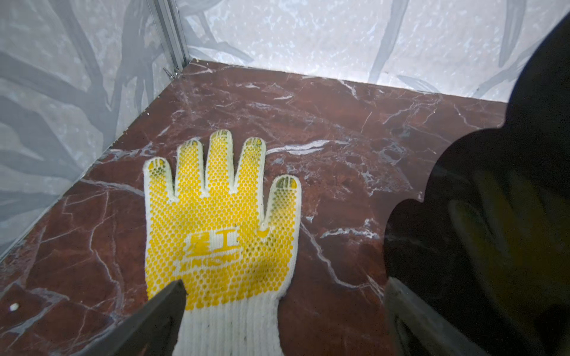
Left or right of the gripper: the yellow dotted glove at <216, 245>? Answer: left
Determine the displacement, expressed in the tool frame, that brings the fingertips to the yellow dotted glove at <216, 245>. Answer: 2.2 inches left / 1.3 inches down / 2.4 inches forward
